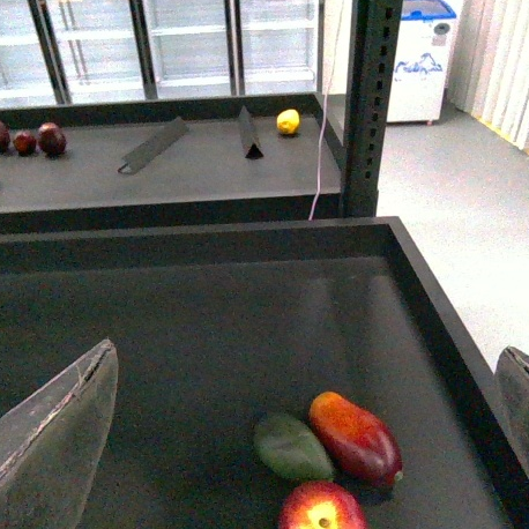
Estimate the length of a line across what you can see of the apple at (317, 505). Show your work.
Real size: about 6.9 cm
Edge pixels: (283, 505), (358, 505)
Size in pixels = 358 - 283 = 75 px
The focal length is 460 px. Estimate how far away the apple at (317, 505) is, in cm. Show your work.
Distance from the camera = focal length * real size / size in pixels = 460 * 6.9 / 75 = 42.3 cm
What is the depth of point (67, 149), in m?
1.331
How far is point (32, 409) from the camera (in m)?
0.076
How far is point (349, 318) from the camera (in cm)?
72.2
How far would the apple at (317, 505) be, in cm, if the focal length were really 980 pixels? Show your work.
Distance from the camera = focal length * real size / size in pixels = 980 * 6.9 / 75 = 90.2 cm
